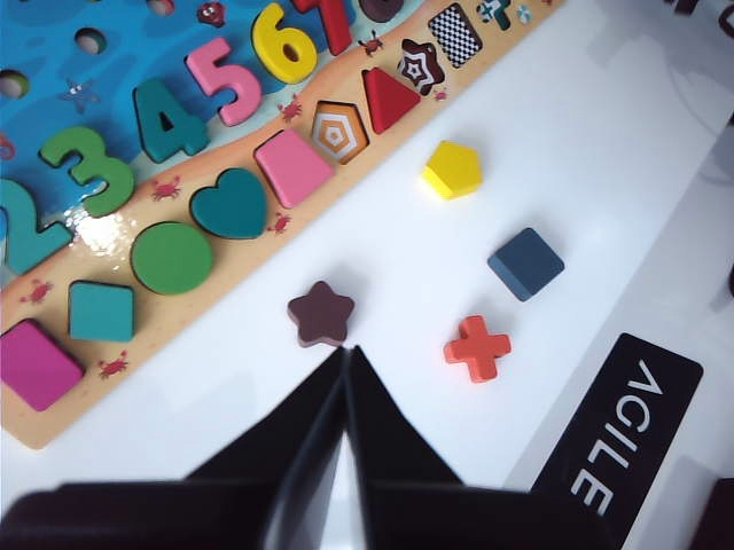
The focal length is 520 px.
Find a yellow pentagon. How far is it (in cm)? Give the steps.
Pixel: (453, 171)
Edge pixels: (431, 155), (478, 188)
Apparent size = √((478 - 431)² + (188 - 155)²) = 57 px
True size ≈ 3.4 cm
Distance from the camera = focal length · true size / apparent size = 520 · 3.4 / 57 = 31.0 cm
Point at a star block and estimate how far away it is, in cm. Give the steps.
Pixel: (319, 315)
Edge pixels: (288, 313), (351, 313)
Apparent size = 351 - 288 = 63 px
True size ≈ 3.3 cm
Distance from the camera = focal length · true size / apparent size = 520 · 3.3 / 63 = 27.2 cm
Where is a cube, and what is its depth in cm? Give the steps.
Pixel: (526, 261)
Edge pixels: (507, 242), (544, 286)
Apparent size = √((544 - 507)² + (286 - 242)²) = 57 px
True size ≈ 3.2 cm
Distance from the camera = focal length · true size / apparent size = 520 · 3.2 / 57 = 29.2 cm
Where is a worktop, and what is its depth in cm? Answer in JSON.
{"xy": [379, 276], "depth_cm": 29.0}
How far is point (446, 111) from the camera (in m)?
0.34
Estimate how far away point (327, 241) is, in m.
0.29
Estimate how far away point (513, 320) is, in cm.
29.7
